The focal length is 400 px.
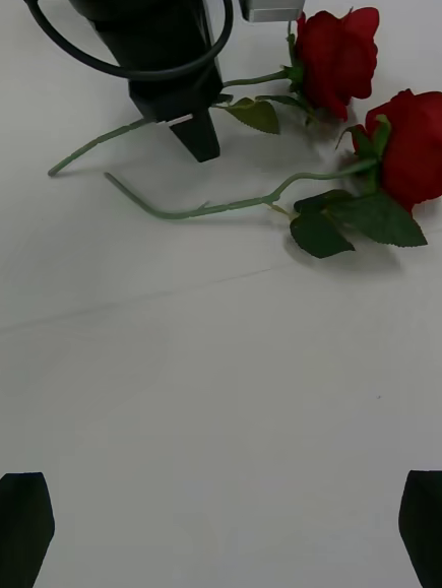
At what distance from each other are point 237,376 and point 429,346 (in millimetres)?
140

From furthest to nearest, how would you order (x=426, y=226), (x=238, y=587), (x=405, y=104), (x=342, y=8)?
(x=342, y=8), (x=426, y=226), (x=405, y=104), (x=238, y=587)

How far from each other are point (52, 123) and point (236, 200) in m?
0.21

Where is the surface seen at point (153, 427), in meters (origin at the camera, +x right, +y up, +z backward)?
(-0.049, -0.096, -0.290)

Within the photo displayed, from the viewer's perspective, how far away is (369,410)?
27.8cm

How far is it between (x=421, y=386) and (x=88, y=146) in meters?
0.35

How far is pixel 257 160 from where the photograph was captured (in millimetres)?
353

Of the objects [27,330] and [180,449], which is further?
[27,330]

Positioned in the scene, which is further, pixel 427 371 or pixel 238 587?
pixel 427 371

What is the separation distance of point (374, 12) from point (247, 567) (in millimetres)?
407

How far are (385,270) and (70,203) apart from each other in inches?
10.89

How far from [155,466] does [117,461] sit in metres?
0.03

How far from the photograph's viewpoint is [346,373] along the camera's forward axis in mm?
288

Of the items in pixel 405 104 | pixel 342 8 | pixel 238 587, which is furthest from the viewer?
pixel 342 8

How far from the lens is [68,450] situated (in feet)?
0.96

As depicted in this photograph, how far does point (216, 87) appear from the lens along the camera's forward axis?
28.2cm

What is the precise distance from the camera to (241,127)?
367 millimetres

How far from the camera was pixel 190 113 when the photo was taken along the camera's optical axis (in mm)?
284

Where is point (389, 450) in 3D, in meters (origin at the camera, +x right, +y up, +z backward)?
(0.113, -0.105, -0.269)

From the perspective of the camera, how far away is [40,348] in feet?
1.05

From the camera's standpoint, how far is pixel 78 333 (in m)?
0.32

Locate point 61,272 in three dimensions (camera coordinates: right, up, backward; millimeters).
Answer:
(-136, 18, -338)

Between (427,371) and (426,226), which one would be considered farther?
(426,226)
